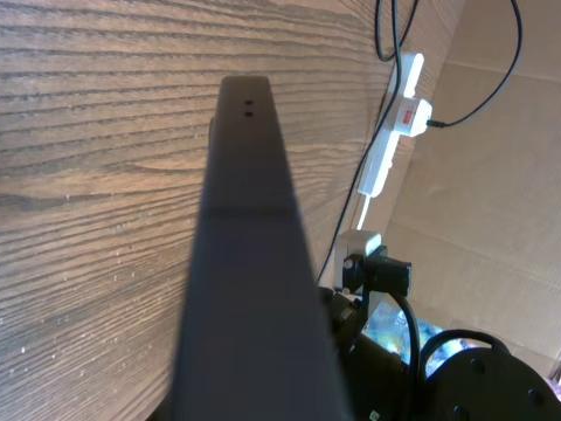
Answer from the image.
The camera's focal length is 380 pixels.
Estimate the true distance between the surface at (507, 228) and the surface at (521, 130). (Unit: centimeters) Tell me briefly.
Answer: It's about 21.0 centimetres.
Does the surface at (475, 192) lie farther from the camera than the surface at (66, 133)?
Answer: yep
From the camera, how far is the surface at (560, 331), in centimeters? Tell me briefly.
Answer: Maybe 86.0 centimetres.
